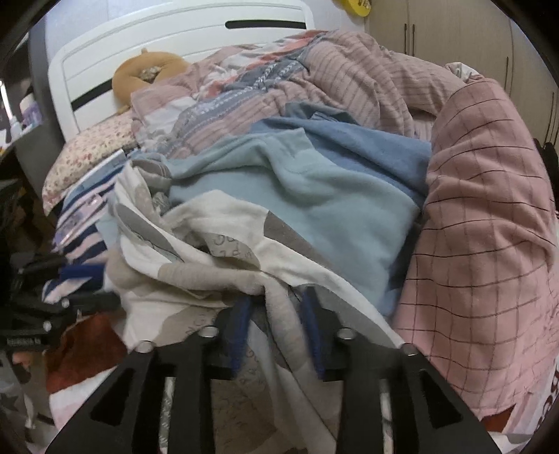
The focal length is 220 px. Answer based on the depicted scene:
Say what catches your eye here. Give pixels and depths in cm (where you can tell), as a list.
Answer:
- pants (217,251): 12.7 cm
- pale blue garment (332,224): 14.0 cm
- white headboard (182,38)
- pink checked quilt (489,227)

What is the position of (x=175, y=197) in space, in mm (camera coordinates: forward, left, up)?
(175, 87, 36)

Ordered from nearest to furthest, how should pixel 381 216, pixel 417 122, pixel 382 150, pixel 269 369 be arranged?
pixel 269 369
pixel 381 216
pixel 382 150
pixel 417 122

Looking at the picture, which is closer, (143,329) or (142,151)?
(143,329)

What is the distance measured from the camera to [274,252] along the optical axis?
13.5 centimetres

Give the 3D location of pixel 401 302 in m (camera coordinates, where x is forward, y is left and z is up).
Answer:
(0.118, -0.082, -0.042)

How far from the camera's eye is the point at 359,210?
0.432 feet

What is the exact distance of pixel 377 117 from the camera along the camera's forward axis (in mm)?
258

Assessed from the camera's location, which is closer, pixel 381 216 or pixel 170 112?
pixel 381 216

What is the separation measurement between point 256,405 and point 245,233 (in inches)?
4.09

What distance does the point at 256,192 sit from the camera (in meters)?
0.162

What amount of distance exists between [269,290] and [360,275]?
0.190 ft

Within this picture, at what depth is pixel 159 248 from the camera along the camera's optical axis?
13.0 centimetres

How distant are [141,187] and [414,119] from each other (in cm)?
44.4

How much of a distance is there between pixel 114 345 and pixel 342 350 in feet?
0.683

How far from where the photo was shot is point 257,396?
3.62 inches

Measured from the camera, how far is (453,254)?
85mm

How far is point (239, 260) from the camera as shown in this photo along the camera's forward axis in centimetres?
12.8
